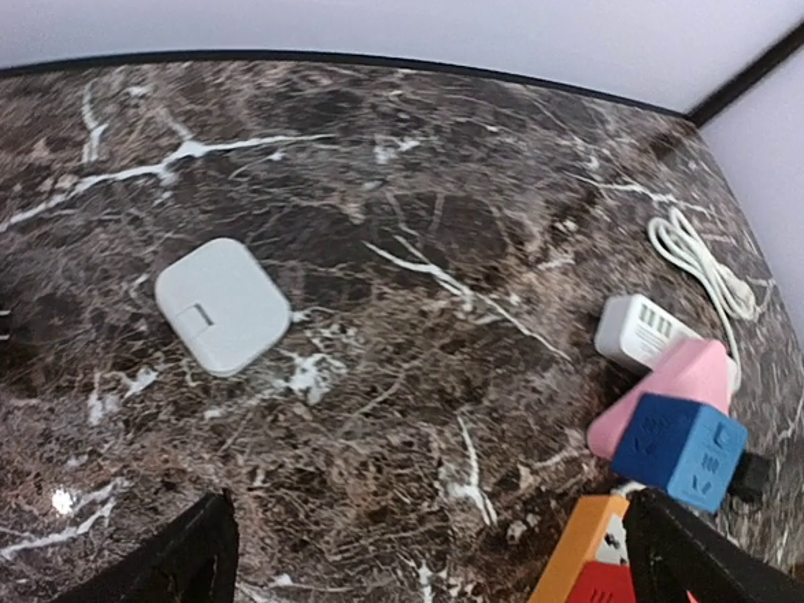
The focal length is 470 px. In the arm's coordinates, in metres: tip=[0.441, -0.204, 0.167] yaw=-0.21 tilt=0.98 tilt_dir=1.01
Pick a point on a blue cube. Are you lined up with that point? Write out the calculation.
Blue cube: pixel (680, 446)
Where the gripper would land if it went straight down: (298, 507)
Offset right in the image ≈ 0.194 m
Offset up in the image ≈ 0.024 m
Image right, in the arm's axes = (cos(yaw), sin(yaw)) = (cos(-0.21), sin(-0.21)) = (0.978, -0.208)
Image up, in the arm's axes = (-sin(yaw), cos(yaw)) = (0.208, 0.978)
Move = offset right × image right + offset up × image up = 0.194 × (0.978, -0.208) + 0.024 × (0.208, 0.978) = (0.195, -0.017) m
Goal = tip + move = (0.441, -0.204) + (0.195, -0.017) = (0.636, -0.221) m
Distance to move = √(0.195² + (-0.017)²) = 0.196 m
Lined up (within 0.02 m)? 0.196 ≥ 0.02, so no
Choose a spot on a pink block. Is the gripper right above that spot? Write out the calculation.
Pink block: pixel (692, 369)
Where the gripper would land if it went straight down: (298, 507)
Offset right in the image ≈ 0.263 m
Offset up in the image ≈ 0.084 m
Image right, in the arm's axes = (cos(yaw), sin(yaw)) = (cos(-0.21), sin(-0.21)) = (0.978, -0.208)
Image up, in the arm's axes = (-sin(yaw), cos(yaw)) = (0.208, 0.978)
Move = offset right × image right + offset up × image up = 0.263 × (0.978, -0.208) + 0.084 × (0.208, 0.978) = (0.275, 0.027) m
Goal = tip + move = (0.441, -0.204) + (0.275, 0.027) = (0.716, -0.177) m
Distance to move = √(0.275² + 0.027²) = 0.276 m
Lined up (within 0.02 m)? 0.276 ≥ 0.02, so no
